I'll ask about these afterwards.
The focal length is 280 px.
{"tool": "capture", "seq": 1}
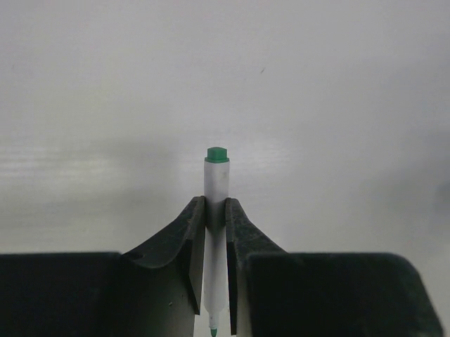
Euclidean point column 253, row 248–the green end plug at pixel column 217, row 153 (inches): 2.8
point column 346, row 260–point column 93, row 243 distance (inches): 8.1
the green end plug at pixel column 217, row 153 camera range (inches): 5.6
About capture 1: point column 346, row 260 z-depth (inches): 1.3
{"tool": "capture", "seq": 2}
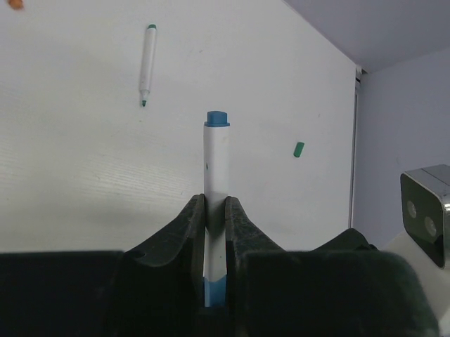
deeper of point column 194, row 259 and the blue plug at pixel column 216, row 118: blue plug at pixel column 216, row 118
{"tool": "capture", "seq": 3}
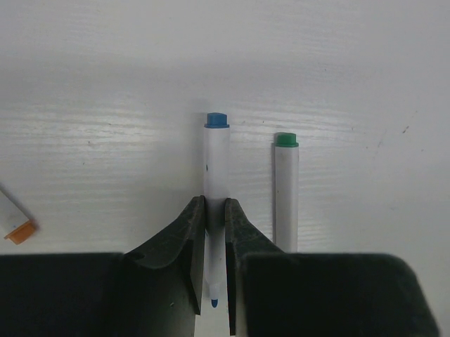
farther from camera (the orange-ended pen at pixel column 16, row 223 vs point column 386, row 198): point column 386, row 198
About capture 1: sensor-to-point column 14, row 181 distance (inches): 7.2
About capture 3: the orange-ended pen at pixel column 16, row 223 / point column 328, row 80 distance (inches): 7.0
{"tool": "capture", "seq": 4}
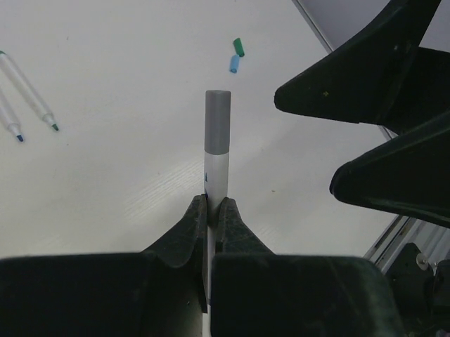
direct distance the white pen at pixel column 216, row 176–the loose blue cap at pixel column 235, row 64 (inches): 14.5
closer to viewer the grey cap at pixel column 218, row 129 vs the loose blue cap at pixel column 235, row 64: grey cap
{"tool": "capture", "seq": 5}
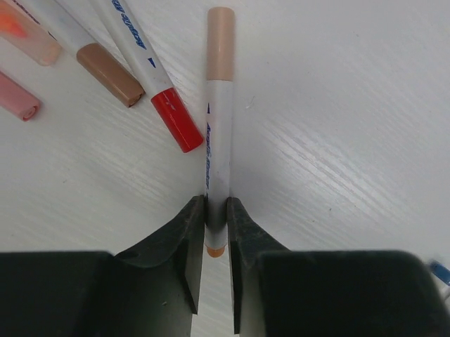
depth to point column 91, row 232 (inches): 6.0
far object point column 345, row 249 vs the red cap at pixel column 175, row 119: point column 345, row 249
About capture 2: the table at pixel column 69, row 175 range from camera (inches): 11.8
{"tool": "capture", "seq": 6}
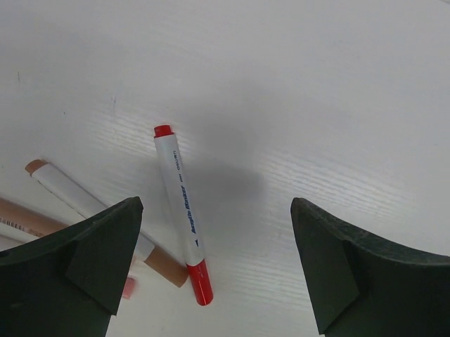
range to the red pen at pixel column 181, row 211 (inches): 7.2
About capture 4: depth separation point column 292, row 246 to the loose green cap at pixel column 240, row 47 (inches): 2.4
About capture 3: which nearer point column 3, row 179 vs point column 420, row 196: point column 3, row 179
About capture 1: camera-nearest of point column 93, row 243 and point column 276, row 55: point column 93, row 243
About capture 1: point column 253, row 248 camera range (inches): 3.1
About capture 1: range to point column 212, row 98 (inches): 8.6
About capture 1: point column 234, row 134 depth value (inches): 8.9
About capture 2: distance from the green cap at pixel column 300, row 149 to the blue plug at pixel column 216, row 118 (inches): 16.9
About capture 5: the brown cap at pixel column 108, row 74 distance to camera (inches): 4.9
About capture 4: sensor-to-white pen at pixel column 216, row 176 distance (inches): 5.1
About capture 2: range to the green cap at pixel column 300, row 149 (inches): 21.1
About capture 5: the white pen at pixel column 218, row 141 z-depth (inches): 5.1
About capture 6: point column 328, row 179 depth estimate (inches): 7.4
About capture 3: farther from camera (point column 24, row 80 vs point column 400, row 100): point column 400, row 100
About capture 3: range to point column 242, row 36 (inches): 5.4
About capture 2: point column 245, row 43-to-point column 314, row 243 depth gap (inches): 3.6
